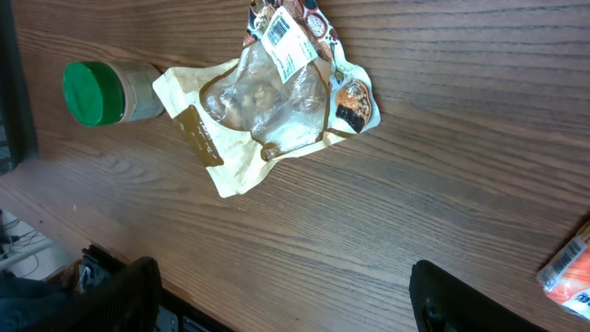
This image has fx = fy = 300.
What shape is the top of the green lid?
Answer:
Round
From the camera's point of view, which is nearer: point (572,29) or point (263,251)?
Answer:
That's point (572,29).
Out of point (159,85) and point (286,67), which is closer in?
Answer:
It looks like point (286,67) is nearer.
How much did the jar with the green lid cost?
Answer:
I can't tell what the jar cost from this photo.
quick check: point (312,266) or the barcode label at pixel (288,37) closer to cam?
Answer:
The barcode label at pixel (288,37) is in front.
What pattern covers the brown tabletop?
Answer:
Woodgrain
